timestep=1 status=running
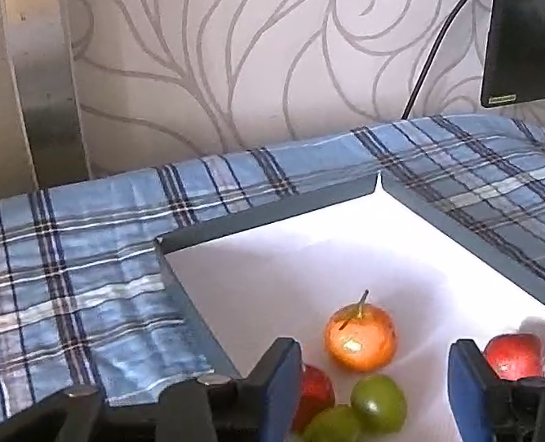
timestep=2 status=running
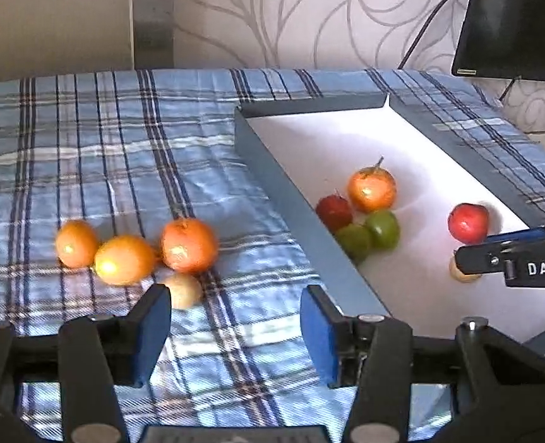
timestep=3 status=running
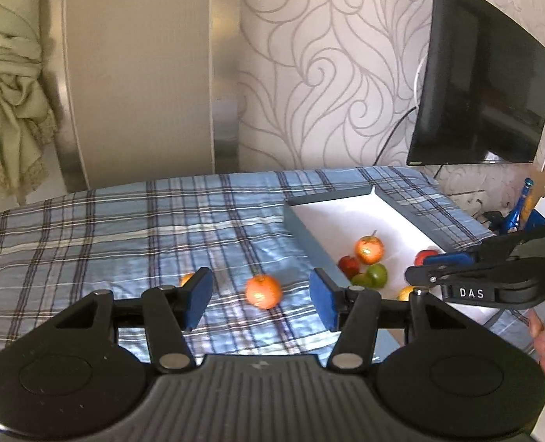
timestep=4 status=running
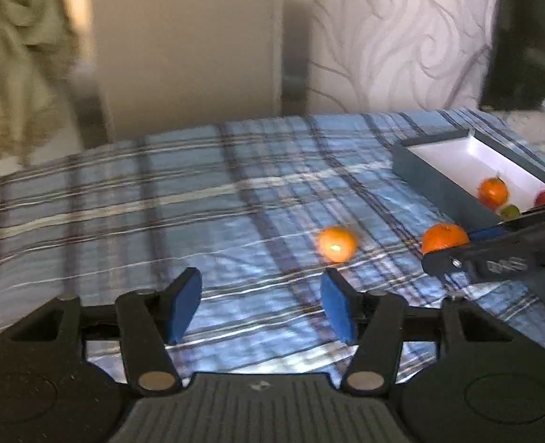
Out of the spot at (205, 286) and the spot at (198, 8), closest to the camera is the spot at (205, 286).
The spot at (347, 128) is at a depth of 0.50m.
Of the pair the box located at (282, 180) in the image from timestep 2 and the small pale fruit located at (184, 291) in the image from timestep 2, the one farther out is the box.
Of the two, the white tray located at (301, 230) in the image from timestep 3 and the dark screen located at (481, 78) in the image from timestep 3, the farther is the dark screen.
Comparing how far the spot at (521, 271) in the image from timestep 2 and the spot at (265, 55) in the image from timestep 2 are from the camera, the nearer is the spot at (521, 271) in the image from timestep 2.
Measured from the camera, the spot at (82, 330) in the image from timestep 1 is 0.37m away.
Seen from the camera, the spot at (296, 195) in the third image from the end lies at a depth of 0.32m.
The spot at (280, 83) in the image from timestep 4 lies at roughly 0.55m from the camera.
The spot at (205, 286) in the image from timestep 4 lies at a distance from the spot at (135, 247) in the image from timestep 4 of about 0.08m.
